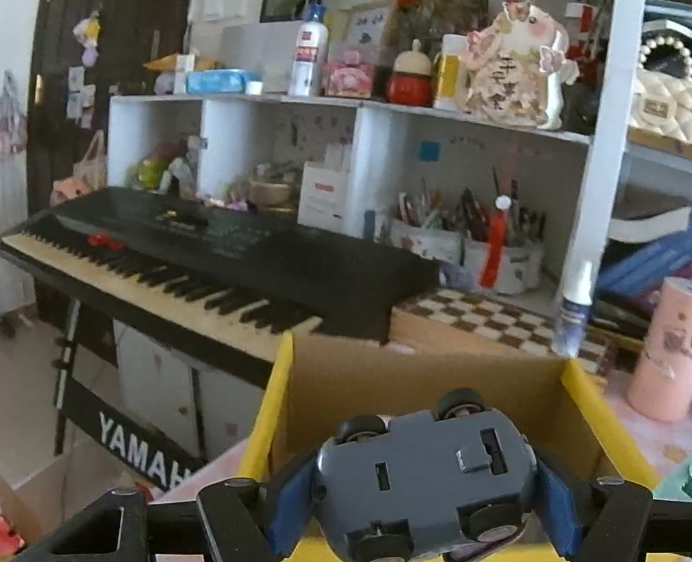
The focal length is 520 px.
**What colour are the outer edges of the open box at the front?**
Yellow

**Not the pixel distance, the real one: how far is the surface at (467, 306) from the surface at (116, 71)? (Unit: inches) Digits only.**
60.8

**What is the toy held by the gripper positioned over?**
An open cardboard box

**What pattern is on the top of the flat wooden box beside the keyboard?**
A checkerboard pattern

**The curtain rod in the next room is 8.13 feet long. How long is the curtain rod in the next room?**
8.13 feet

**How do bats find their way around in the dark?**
Many bats make high-pitched sounds and listen for the echoes.

